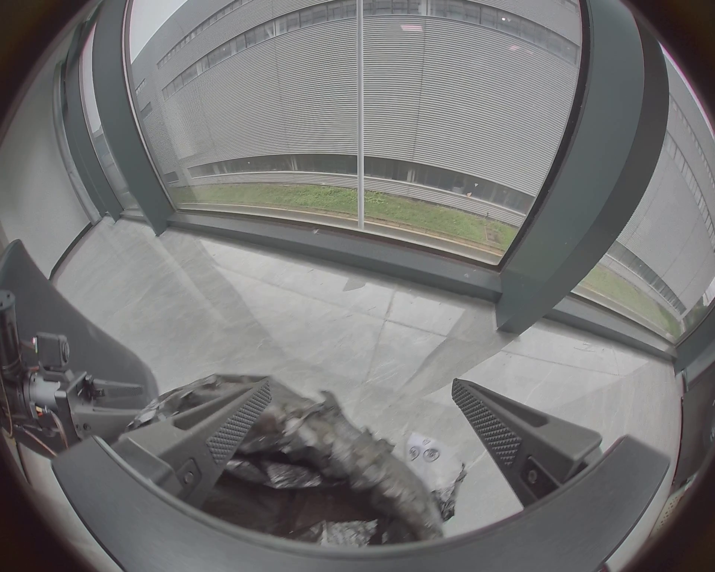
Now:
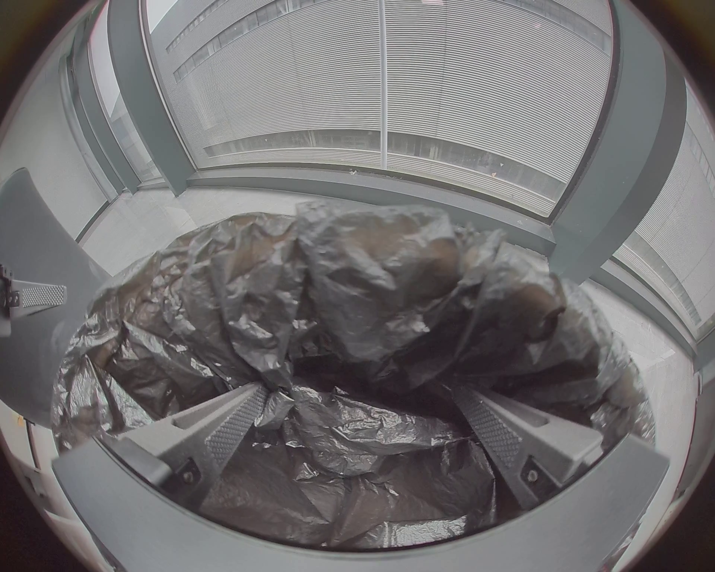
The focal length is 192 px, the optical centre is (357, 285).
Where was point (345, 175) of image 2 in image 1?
[308, 233]
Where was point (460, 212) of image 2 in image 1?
[410, 270]
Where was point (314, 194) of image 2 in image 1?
[282, 249]
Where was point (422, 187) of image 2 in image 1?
[377, 246]
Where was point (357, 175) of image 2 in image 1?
[319, 234]
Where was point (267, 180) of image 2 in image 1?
[240, 233]
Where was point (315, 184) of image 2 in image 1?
[282, 241]
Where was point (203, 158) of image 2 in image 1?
[182, 201]
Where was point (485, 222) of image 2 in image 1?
[433, 278]
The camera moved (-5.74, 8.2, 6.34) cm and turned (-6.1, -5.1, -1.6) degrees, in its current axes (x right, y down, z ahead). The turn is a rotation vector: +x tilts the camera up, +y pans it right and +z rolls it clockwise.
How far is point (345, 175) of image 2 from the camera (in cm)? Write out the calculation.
Match in image 1: (308, 233)
Lens distortion: too large to triangulate
Estimated depth ≈ 48.3 cm
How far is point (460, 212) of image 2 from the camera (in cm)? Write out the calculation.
Match in image 1: (410, 270)
Lens distortion: too large to triangulate
Estimated depth ≈ 38.7 cm
